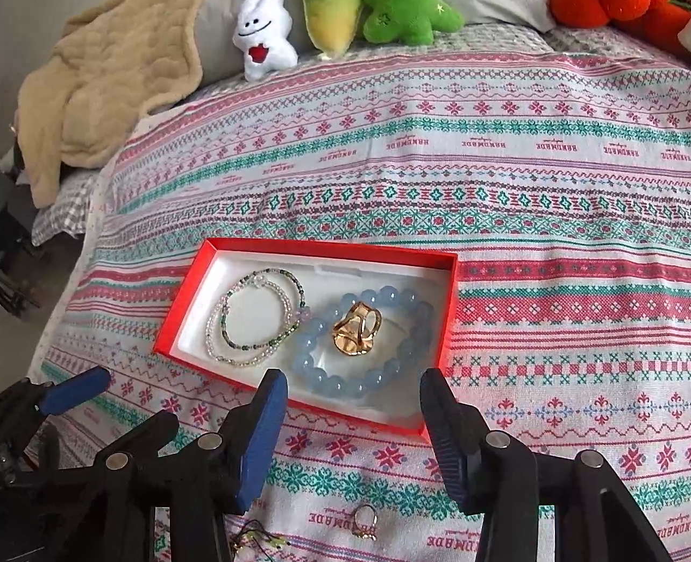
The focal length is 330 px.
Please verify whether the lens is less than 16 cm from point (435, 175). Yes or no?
No.
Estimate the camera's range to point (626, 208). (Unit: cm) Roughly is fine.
About 19 cm.
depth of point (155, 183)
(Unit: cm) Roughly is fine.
About 44 cm.
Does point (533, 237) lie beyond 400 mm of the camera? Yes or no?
No.
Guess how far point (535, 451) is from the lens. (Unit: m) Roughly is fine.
About 0.14 m.
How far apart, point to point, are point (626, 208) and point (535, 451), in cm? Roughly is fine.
About 20 cm.
